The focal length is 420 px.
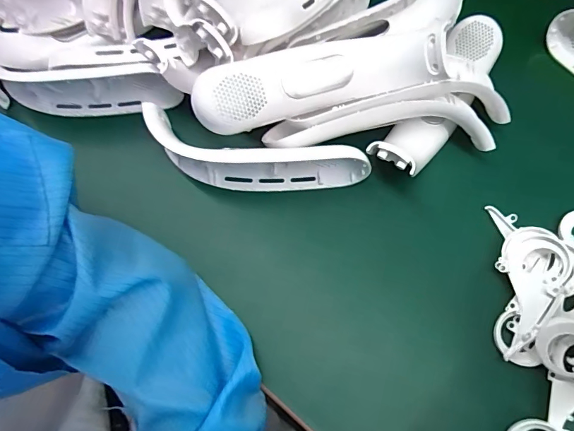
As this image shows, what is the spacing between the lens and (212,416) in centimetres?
27.6

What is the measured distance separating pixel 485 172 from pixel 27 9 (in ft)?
1.504

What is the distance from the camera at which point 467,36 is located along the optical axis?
0.400 meters

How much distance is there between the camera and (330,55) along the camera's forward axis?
0.352 meters

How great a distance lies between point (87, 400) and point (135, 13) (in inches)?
14.03

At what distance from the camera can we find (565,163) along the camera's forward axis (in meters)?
0.387

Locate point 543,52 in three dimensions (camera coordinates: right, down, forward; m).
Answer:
(0.279, -0.175, 0.437)

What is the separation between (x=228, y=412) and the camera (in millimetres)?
280

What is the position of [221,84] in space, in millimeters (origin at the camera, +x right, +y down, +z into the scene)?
(-47, -97, 328)

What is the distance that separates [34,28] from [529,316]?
1.726 ft

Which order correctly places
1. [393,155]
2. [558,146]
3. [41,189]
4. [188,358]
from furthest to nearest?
[558,146]
[393,155]
[188,358]
[41,189]

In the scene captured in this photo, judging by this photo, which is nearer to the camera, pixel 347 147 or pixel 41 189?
pixel 41 189

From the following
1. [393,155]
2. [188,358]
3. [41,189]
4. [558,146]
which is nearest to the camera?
[41,189]

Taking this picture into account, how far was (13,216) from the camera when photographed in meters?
0.238

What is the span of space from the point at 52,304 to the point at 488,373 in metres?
0.311

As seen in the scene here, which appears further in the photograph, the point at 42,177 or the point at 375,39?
the point at 375,39

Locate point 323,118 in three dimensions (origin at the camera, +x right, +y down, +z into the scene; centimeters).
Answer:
(3.2, -7.9, 35.3)

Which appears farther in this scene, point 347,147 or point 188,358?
point 347,147

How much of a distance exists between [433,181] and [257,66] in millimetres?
180

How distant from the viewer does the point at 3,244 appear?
234mm

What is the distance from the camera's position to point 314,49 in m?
0.349

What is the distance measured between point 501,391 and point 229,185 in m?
0.285

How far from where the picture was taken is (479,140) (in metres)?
0.354
